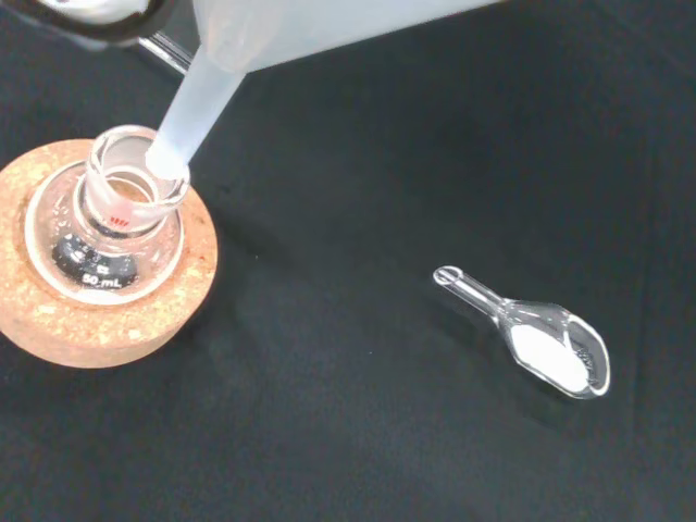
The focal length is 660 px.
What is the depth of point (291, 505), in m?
0.255
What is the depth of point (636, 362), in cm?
37.9
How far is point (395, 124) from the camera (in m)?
0.363
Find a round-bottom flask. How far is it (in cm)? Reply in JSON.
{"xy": [102, 225], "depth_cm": 20.3}
